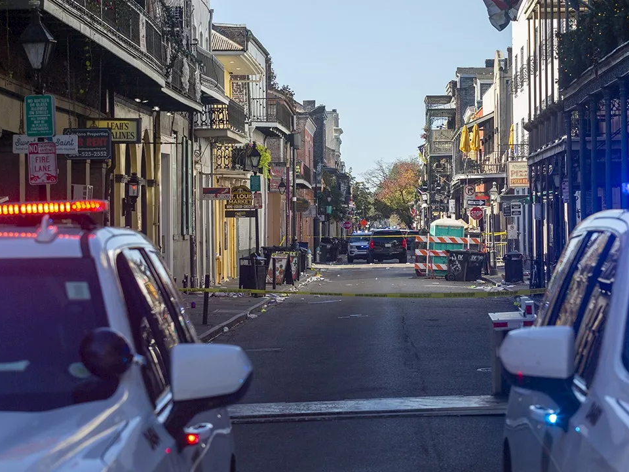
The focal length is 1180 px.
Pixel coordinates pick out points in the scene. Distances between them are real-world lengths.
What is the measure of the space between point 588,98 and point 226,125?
17561 millimetres

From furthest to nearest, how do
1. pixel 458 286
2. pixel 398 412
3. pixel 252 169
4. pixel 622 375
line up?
pixel 252 169
pixel 458 286
pixel 398 412
pixel 622 375

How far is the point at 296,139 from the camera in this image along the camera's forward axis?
53.2m

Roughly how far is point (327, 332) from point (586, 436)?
16.0 meters

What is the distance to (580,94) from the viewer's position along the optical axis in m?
25.4

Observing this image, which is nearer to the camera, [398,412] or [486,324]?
[398,412]

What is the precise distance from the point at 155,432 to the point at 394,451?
5437mm

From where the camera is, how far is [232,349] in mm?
3775

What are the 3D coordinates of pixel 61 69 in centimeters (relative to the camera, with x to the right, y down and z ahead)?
(-479, -314, 2253)

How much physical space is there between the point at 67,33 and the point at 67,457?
18.0 meters

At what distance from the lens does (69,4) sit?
19087 millimetres

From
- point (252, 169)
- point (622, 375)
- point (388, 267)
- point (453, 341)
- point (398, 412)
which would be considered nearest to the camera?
point (622, 375)

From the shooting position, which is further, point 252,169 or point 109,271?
point 252,169

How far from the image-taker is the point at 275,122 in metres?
57.5

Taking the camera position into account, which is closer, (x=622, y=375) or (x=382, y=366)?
(x=622, y=375)

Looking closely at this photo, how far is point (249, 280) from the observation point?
3084cm

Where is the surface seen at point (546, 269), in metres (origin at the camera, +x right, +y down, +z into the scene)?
(6.68, 0.95, 33.98)

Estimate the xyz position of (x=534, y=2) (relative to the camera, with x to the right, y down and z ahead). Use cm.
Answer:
(811, -859, 4332)

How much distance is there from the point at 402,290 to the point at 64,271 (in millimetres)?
28921

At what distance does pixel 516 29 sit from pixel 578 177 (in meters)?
20.9

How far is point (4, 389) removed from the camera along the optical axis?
3722 millimetres

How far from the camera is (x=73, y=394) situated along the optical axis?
3.64 meters

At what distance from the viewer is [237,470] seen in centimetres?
843
